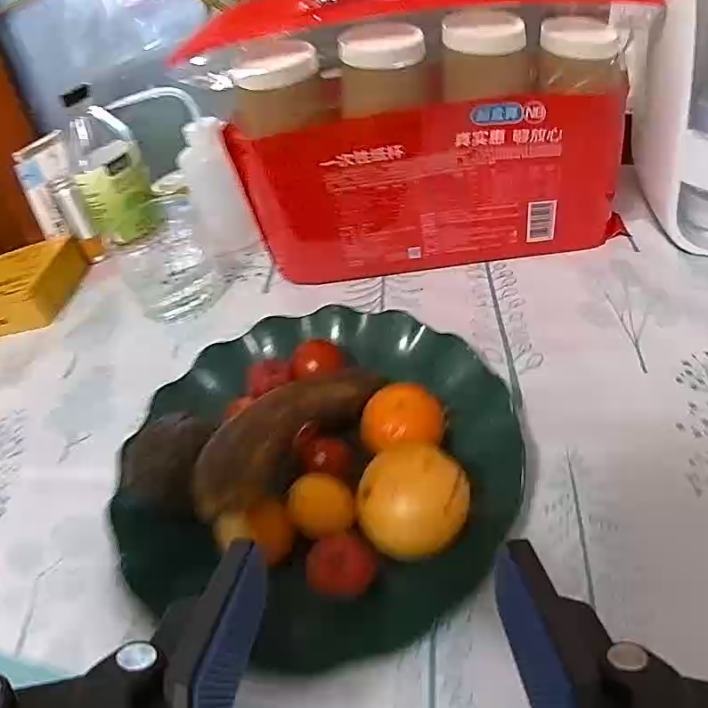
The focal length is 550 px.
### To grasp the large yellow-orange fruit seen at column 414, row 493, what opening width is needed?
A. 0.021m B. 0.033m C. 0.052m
C.

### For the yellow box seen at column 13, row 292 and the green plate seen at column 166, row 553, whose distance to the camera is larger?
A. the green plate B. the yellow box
B.

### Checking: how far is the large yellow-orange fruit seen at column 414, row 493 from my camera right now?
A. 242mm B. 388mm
A.

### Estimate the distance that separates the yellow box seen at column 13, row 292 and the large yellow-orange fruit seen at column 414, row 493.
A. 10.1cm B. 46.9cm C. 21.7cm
B.

